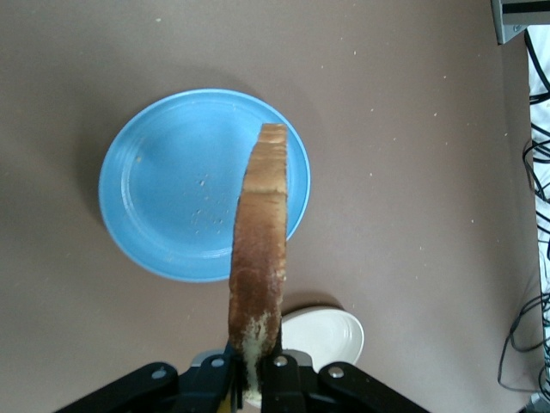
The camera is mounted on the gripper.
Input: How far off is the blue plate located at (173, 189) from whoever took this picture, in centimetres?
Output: Around 32 centimetres.
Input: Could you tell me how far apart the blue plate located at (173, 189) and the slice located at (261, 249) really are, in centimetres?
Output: Approximately 23 centimetres.
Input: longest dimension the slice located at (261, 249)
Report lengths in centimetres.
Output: It's 12 centimetres long.
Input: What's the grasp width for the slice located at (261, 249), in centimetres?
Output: Close to 2 centimetres.
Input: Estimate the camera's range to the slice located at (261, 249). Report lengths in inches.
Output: I'd say 4 inches.
